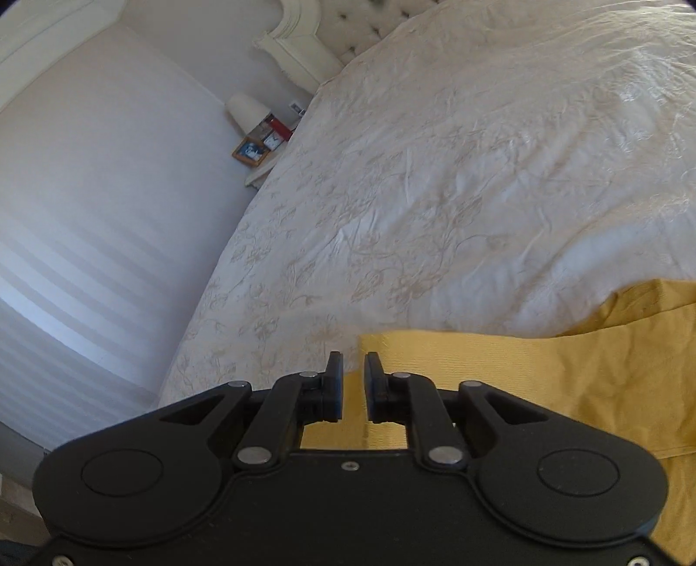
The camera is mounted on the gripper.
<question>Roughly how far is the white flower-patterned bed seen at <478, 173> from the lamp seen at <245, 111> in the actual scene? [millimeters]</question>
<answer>Approximately 1589 mm</answer>
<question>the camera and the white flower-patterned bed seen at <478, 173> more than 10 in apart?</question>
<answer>Yes</answer>
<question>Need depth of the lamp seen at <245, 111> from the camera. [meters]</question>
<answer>Approximately 1.561 m</answer>
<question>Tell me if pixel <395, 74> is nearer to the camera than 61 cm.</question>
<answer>No</answer>
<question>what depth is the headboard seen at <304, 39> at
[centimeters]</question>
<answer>Approximately 123.8 cm</answer>
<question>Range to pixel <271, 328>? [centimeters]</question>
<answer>Approximately 59.6 cm</answer>
